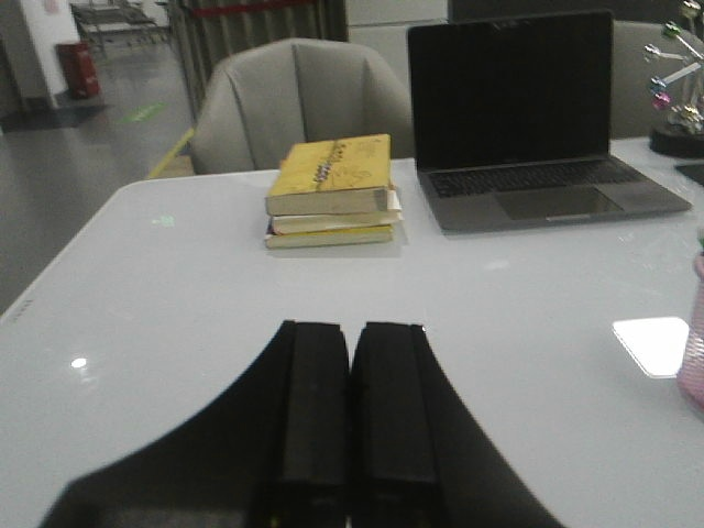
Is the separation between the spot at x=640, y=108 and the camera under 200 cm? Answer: yes
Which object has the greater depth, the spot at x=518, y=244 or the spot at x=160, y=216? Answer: spot at x=160, y=216
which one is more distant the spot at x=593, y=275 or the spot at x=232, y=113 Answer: spot at x=232, y=113
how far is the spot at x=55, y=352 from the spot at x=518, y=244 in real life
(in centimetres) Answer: 48.4
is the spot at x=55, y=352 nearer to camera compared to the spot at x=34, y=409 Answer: no
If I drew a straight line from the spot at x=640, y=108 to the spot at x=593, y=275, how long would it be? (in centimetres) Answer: 65.7
